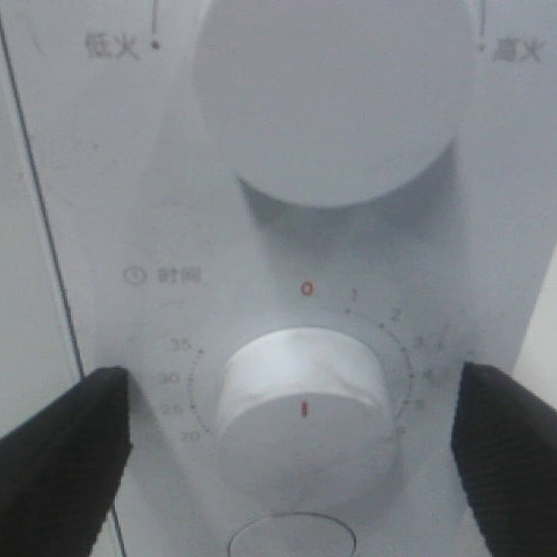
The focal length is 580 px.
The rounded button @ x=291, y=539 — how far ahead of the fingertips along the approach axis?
2.0 cm
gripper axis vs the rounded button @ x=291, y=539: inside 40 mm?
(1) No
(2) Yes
(1) No
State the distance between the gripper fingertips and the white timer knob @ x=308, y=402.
1.4 cm
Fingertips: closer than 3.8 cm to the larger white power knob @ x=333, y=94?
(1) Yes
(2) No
(2) No
